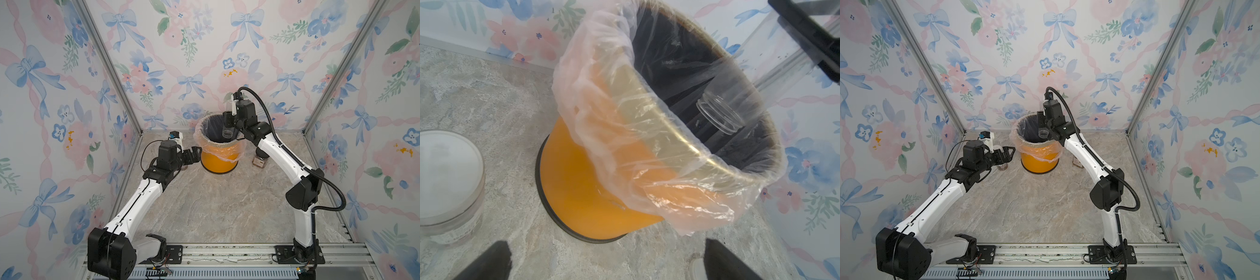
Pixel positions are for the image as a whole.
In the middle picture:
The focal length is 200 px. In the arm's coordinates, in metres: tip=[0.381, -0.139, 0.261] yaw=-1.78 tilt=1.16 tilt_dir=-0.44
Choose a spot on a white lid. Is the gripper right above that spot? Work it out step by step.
White lid: pixel (427, 174)
Spot straight below the gripper: (523, 278)
Gap right in the image: about -0.102 m
Gap up in the image: about 0.048 m
Image right, in the arm's axes = (cos(yaw), sin(yaw)) = (cos(-1.78), sin(-1.78)) = (-0.208, -0.978)
Image up, in the arm's axes = (-sin(yaw), cos(yaw)) = (0.978, -0.208)
Move = gap right * image right + gap up * image up = -0.102 * (-0.208, -0.978) + 0.048 * (0.978, -0.208) = (0.068, 0.090) m
Goal = tip + move = (0.381, -0.139) + (0.068, 0.090) = (0.449, -0.049) m
Length of the move = sqrt(0.068^2 + 0.090^2) = 0.113 m
Lined up (within 0.02 m)? 0.113 >= 0.02, so no
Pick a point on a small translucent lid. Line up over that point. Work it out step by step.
Small translucent lid: pixel (697, 273)
Spot straight below the gripper: (523, 278)
Gap right in the image: about 0.328 m
Gap up in the image: about 0.012 m
Image right, in the arm's axes = (cos(yaw), sin(yaw)) = (cos(-1.78), sin(-1.78)) = (-0.208, -0.978)
Image up, in the arm's axes = (-sin(yaw), cos(yaw)) = (0.978, -0.208)
Move = gap right * image right + gap up * image up = 0.328 * (-0.208, -0.978) + 0.012 * (0.978, -0.208) = (-0.056, -0.323) m
Goal = tip + move = (0.381, -0.139) + (-0.056, -0.323) = (0.325, -0.462) m
Length of the move = sqrt((-0.056)^2 + (-0.323)^2) = 0.328 m
Lined up before moving (within 0.02 m)? 0.328 >= 0.02, so no
